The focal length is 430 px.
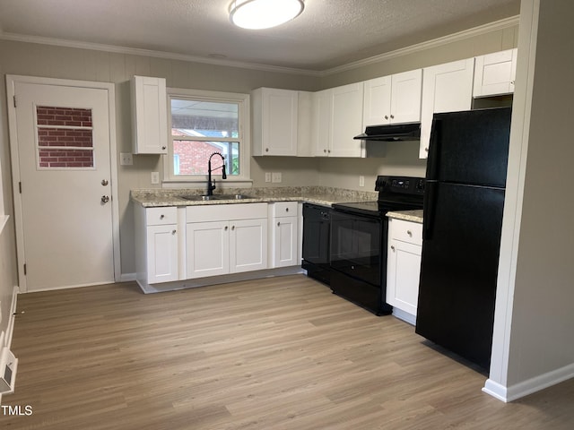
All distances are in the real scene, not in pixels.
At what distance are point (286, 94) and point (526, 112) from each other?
9.85 ft

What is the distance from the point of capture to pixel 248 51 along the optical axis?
4250 millimetres

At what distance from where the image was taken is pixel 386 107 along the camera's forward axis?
390cm

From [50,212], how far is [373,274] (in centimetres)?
301

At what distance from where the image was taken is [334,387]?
8.02 feet

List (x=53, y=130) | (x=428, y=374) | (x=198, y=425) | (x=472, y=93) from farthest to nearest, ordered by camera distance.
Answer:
(x=53, y=130) > (x=472, y=93) > (x=428, y=374) > (x=198, y=425)

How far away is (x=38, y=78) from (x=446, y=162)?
3.56 metres

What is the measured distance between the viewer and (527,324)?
2377 mm

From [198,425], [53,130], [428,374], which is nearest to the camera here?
[198,425]

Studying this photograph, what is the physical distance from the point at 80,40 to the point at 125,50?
1.30 feet

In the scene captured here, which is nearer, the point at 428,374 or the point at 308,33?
the point at 428,374

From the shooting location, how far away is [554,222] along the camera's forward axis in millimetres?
2387

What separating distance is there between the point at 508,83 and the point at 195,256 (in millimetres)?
2968

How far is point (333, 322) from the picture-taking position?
3426 millimetres

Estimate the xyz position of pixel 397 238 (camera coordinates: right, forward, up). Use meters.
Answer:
(0.85, 3.33, -0.18)

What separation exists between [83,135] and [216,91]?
4.67ft

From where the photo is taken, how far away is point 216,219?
4.22 metres

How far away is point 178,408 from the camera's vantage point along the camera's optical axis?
2.21 m

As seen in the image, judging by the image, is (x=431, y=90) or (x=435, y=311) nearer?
(x=435, y=311)

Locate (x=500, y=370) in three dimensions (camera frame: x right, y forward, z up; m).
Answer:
(1.16, 2.36, -0.85)

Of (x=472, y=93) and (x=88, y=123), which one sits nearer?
(x=472, y=93)

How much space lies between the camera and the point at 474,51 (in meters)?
3.46

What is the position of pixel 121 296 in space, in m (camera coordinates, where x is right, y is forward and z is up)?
(-1.52, 3.98, -0.75)
